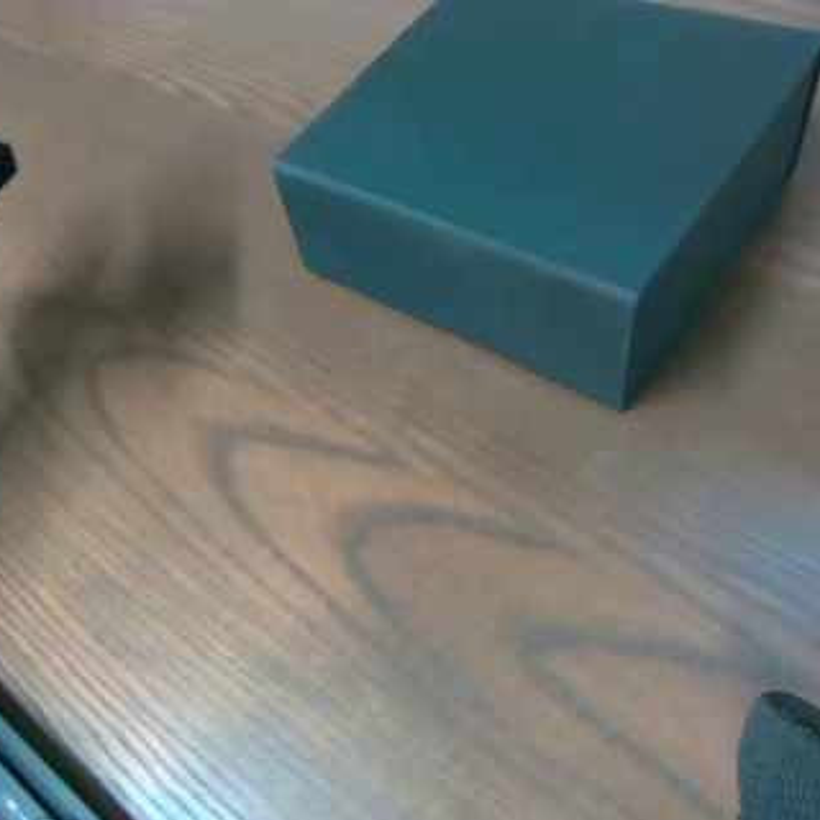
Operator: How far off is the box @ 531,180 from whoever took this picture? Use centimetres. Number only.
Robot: 37.5
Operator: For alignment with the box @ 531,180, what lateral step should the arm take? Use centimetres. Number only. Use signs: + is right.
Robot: 9.2
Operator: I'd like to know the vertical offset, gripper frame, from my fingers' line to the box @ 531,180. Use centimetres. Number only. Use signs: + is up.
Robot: 2.9
